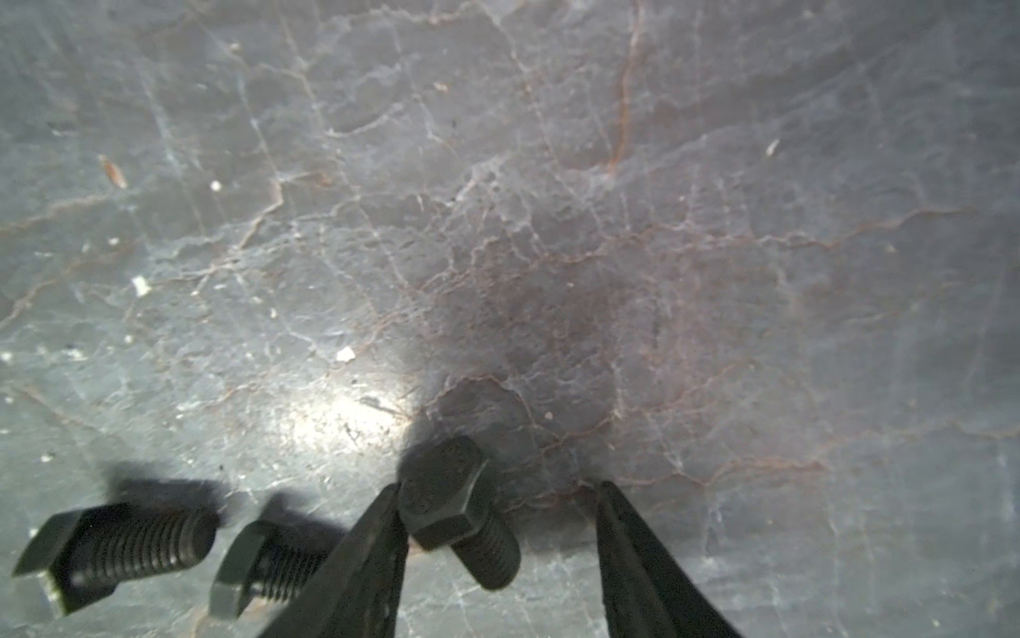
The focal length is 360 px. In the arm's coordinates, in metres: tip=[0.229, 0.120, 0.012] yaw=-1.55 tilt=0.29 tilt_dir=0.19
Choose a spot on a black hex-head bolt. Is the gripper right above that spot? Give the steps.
Black hex-head bolt: at (448, 488)
Spot straight below the gripper: (497, 509)
Gap right in the picture ≈ -0.012 m
Gap up in the picture ≈ 0.012 m
Picture right, in the arm's axes = (cos(yaw), sin(yaw)) = (cos(-1.55), sin(-1.55)) = (0.021, -1.000)
Picture up, in the arm's axes = (-sin(yaw), cos(yaw)) = (1.000, 0.021)
Move = gap right · picture right + gap up · picture up = -0.012 · (0.021, -1.000) + 0.012 · (1.000, 0.021) = (0.012, 0.012) m
Target = tip + move = (0.229, 0.120) + (0.012, 0.012) = (0.241, 0.132) m
Length of the move = √(0.012² + 0.012²) = 0.017 m
Lined up (within 0.02 m)? 0.017 < 0.02, so yes
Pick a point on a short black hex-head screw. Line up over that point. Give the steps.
Short black hex-head screw: at (267, 570)
Spot straight below the gripper: (497, 509)
Gap right in the picture ≈ -0.058 m
Gap up in the picture ≈ -0.011 m
Picture right, in the arm's axes = (cos(yaw), sin(yaw)) = (cos(-1.55), sin(-1.55)) = (0.021, -1.000)
Picture up, in the arm's axes = (-sin(yaw), cos(yaw)) = (1.000, 0.021)
Move = gap right · picture right + gap up · picture up = -0.058 · (0.021, -1.000) + (-0.011) · (1.000, 0.021) = (-0.012, 0.058) m
Target = tip + move = (0.229, 0.120) + (-0.012, 0.058) = (0.217, 0.178) m
Length of the move = √((-0.012)² + 0.058²) = 0.059 m
Already lined up (within 0.02 m)? 0.059 ≥ 0.02, so no
